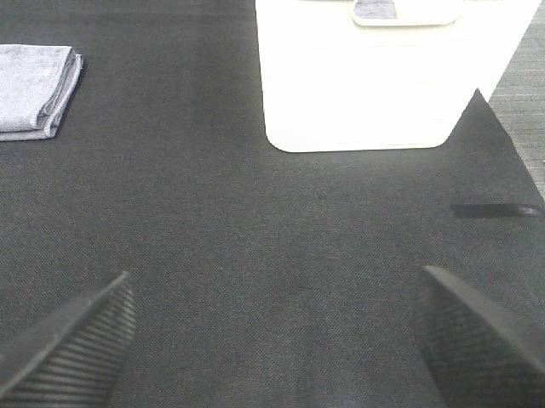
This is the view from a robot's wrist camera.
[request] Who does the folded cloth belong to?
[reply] I can't tell who owns it just from looking at it.
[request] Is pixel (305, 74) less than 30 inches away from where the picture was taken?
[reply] yes
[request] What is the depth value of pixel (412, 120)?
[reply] 17.6 inches
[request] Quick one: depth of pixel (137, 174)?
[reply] 18.0 inches
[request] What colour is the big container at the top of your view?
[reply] It is white.
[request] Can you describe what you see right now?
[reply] I see a dark, fabric-like surface with a folded grey cloth at the left, a white container at the top, a short black strip on the right, and two blurry ridged gripper fingers at the bottom corners.
